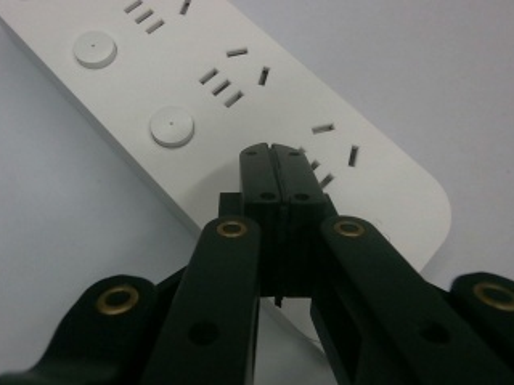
Subtracting the depth of the white power strip @ (226,121) from that of the point at (492,93) gives five centimetres.
The camera is separated from the point at (106,292) by six centimetres.
As for the point at (298,284) and the point at (283,336), the farther away is the point at (283,336).
The image puts the point at (60,31) at a depth of twelve centimetres.
Of the point at (199,278) and the point at (28,255), the one nearer the lens is the point at (199,278).
The distance of the point at (199,278) from the white power strip @ (226,121) is about seven centimetres.
Measured in 3D, the distance from the point at (28,255) to the point at (60,31) is eight centimetres.
